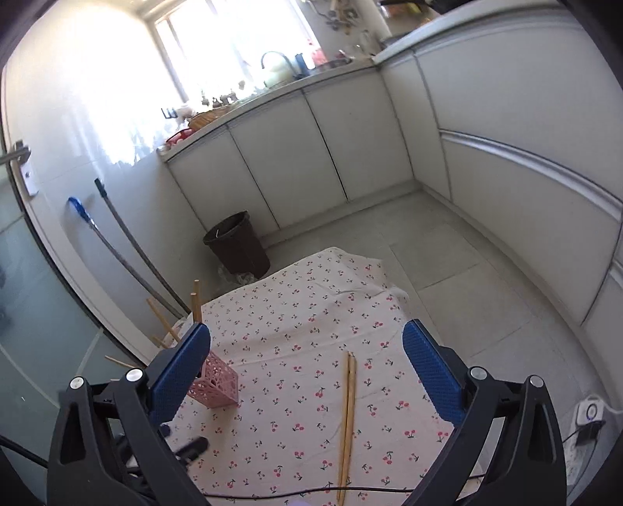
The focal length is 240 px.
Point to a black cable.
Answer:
[313, 490]

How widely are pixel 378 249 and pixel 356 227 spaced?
251mm

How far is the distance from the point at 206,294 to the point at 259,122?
0.886 metres

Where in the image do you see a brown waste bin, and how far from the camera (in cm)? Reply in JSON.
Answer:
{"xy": [237, 243], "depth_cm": 105.8}

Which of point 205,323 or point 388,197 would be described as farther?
point 388,197

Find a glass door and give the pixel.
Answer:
(35, 311)

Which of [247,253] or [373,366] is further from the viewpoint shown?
[247,253]

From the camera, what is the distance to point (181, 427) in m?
0.338

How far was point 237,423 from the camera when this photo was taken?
323 mm

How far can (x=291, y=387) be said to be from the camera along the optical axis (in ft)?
1.154

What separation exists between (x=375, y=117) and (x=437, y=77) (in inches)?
19.99

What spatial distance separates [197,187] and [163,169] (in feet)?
0.753

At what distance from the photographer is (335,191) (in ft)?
4.040

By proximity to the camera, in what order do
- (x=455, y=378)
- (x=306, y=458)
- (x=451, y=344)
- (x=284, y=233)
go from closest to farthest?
(x=455, y=378), (x=306, y=458), (x=451, y=344), (x=284, y=233)

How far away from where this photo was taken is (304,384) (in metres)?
0.349

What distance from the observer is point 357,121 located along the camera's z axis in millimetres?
1026

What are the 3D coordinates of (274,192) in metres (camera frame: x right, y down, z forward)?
(-0.170, -0.340, 1.216)

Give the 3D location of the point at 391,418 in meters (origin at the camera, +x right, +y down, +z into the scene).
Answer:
(0.111, 0.212, 0.250)

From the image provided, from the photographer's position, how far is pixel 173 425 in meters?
0.344

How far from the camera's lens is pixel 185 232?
3.641ft
